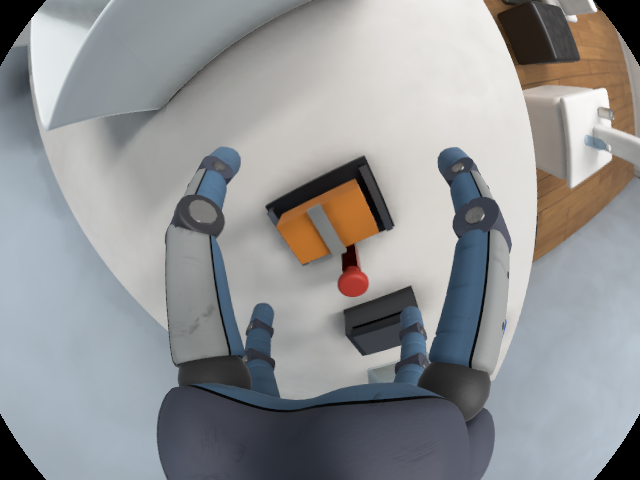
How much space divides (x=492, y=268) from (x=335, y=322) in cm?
29.5

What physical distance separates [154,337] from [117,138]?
483 millimetres

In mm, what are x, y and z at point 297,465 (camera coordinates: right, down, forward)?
(-3, 30, 18)

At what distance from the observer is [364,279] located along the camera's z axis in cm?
18.2

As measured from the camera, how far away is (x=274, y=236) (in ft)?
0.793

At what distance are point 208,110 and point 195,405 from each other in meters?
0.231

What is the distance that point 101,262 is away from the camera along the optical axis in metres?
0.347

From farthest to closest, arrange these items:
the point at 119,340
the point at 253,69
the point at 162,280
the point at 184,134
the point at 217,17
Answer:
the point at 119,340 → the point at 162,280 → the point at 184,134 → the point at 253,69 → the point at 217,17

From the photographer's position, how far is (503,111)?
14.7cm

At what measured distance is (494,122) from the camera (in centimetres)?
15.6

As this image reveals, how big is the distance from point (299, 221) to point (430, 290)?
0.213m

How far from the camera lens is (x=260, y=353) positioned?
0.123 metres

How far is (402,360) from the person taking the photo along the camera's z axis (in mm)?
119

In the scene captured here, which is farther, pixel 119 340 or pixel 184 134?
pixel 119 340

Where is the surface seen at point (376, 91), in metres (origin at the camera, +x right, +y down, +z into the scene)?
(0.050, -0.132, 0.159)

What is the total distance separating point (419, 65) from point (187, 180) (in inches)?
10.48

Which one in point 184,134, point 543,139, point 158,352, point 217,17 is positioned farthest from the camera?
point 543,139

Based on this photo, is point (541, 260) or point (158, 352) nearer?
point (158, 352)

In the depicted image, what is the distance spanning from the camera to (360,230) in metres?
0.182

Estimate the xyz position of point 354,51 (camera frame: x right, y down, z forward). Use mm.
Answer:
(30, -165, 141)

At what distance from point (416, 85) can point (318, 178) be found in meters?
0.131

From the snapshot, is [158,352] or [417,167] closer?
[417,167]

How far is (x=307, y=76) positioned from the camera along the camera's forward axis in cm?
15.6
